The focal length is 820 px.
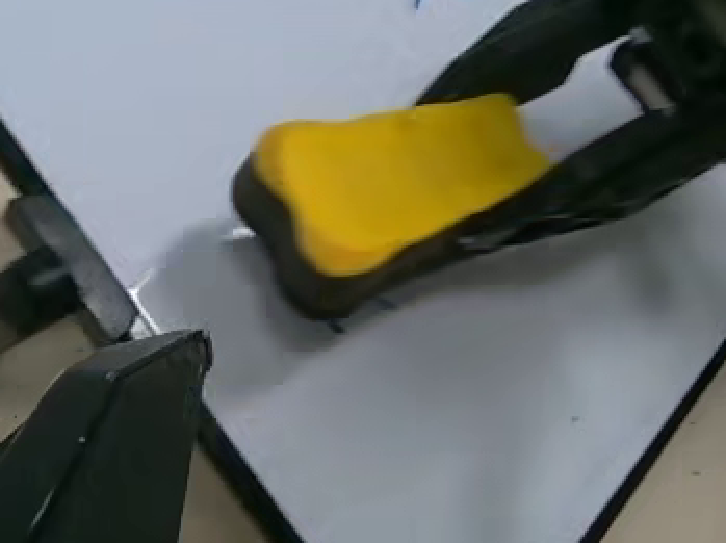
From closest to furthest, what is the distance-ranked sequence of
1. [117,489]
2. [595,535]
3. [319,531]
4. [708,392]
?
[117,489]
[319,531]
[595,535]
[708,392]

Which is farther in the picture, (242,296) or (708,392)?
(708,392)

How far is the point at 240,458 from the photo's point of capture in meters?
0.163

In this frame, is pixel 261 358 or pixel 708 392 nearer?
pixel 261 358

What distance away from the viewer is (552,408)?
210mm

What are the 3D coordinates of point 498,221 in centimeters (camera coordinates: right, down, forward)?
(2.9, -1.0, 17.2)

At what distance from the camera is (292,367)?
0.584 feet

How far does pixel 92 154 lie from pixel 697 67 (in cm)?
13.6

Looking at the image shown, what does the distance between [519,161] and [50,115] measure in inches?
3.93

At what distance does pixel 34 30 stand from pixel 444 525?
14.0cm

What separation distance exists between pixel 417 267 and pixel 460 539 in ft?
0.207

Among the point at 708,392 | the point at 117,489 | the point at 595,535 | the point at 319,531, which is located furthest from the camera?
the point at 708,392

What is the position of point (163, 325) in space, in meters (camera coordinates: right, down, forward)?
(-0.040, 0.011, 0.167)

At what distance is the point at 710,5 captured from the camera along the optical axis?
0.587ft

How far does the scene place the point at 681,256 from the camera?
0.876ft

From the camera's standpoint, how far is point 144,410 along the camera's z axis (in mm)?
83

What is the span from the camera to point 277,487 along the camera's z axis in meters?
0.165

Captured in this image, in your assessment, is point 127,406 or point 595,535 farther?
point 595,535

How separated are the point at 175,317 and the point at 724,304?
0.189 m

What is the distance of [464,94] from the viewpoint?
0.606 feet

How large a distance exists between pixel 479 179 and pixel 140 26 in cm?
8.7

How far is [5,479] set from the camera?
0.218ft

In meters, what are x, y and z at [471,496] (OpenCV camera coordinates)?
(0.025, 0.052, 0.186)
